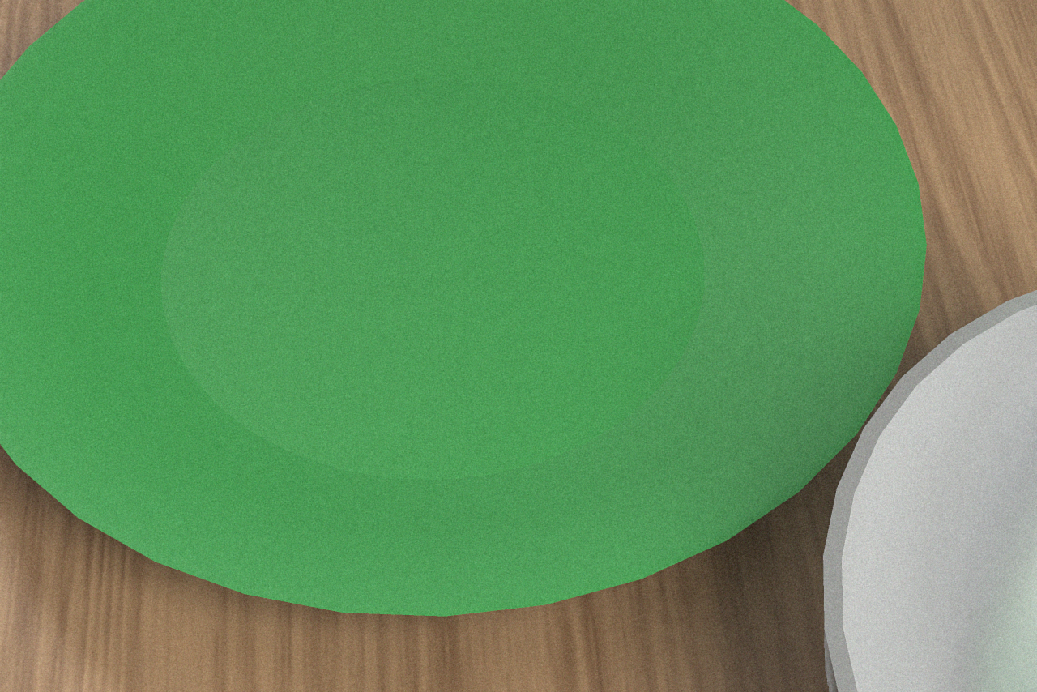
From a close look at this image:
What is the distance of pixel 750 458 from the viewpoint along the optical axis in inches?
15.21

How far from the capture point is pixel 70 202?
17.22 inches

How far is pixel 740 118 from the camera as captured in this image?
1.502ft

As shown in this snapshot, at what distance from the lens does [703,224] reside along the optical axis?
446 mm

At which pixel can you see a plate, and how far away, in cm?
(443, 285), 43.4 cm

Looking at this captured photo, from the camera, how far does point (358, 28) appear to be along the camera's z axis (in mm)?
481

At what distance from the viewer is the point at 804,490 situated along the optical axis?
40.4 centimetres

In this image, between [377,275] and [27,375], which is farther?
[377,275]

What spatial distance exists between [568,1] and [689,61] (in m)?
0.04

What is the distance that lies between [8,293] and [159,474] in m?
0.06

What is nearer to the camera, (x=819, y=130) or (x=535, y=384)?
(x=535, y=384)

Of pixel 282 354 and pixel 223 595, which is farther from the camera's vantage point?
pixel 282 354

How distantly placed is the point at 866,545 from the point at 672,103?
156 millimetres

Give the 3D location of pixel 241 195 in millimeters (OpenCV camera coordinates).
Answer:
(-64, -35, 452)

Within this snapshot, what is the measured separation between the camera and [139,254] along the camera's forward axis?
0.44 m

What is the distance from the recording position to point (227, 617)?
1.257 ft

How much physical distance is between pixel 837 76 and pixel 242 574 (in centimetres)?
18.5

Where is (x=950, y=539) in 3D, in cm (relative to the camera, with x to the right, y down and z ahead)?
(8.1, 3.6, 36.6)
